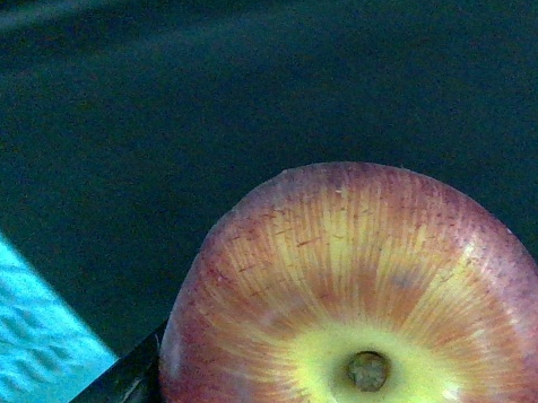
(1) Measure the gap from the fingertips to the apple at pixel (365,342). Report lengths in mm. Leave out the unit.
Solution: 33
